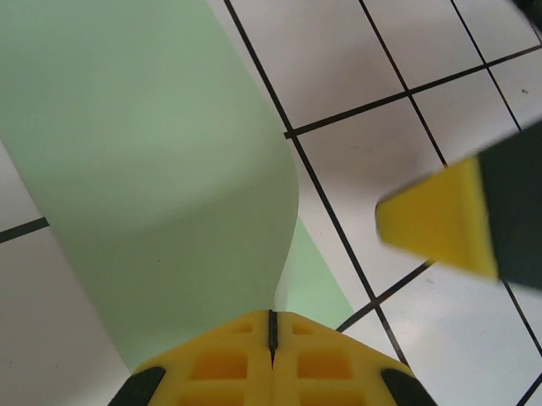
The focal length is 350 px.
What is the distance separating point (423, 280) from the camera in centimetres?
20.0

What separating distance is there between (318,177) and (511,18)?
0.28 metres

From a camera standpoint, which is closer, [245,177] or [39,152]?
[39,152]

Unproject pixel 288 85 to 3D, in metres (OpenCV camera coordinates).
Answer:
(0.010, -0.066, 0.195)

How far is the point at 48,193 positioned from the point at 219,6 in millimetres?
131

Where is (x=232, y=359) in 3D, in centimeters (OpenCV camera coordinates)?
(-0.8, 3.2, 7.1)

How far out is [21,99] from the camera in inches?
5.48

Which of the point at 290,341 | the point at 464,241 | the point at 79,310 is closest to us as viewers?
the point at 290,341

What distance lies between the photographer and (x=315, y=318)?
168 mm

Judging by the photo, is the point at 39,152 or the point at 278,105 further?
the point at 278,105

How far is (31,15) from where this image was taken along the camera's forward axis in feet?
0.49

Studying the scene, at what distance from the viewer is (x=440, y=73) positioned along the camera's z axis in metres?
0.25

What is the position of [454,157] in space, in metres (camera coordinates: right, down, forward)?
(0.125, -0.031, 0.237)

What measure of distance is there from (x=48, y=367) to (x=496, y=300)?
9.55 inches

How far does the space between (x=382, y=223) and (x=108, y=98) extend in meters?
0.13

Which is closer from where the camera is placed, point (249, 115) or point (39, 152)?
point (39, 152)

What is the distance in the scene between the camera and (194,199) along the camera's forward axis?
0.16m

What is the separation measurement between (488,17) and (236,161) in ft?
0.92

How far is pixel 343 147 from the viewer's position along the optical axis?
0.656 ft

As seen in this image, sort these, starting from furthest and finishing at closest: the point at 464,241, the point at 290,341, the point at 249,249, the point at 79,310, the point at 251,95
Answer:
the point at 251,95 → the point at 249,249 → the point at 79,310 → the point at 464,241 → the point at 290,341

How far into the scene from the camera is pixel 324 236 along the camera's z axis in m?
0.18

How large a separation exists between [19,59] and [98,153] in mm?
50

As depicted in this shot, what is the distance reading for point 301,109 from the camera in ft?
0.64
